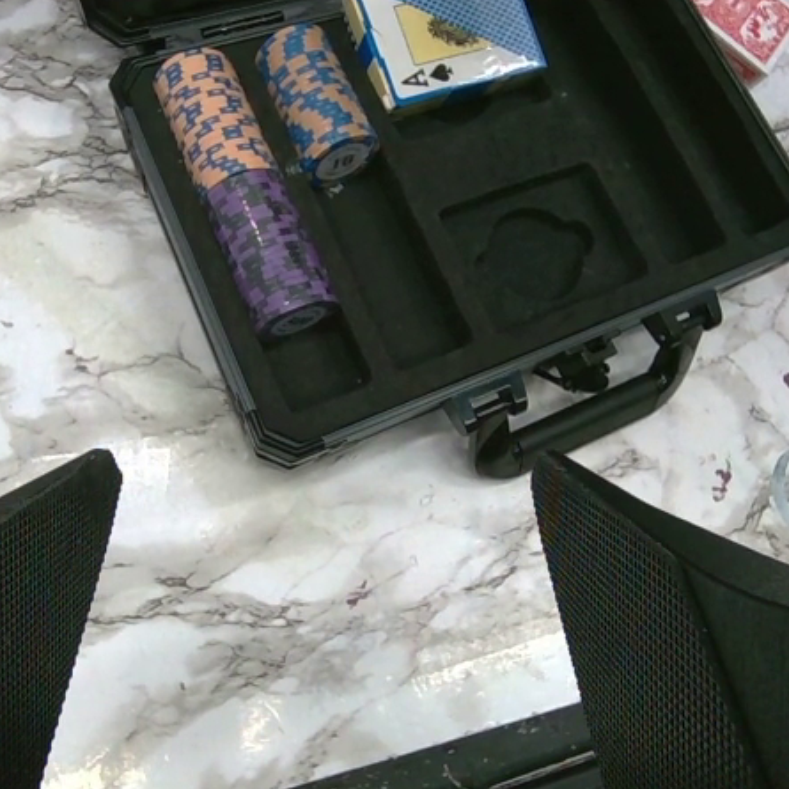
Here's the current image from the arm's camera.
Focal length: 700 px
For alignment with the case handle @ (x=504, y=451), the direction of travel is right.
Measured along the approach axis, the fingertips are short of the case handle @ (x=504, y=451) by 109 mm.
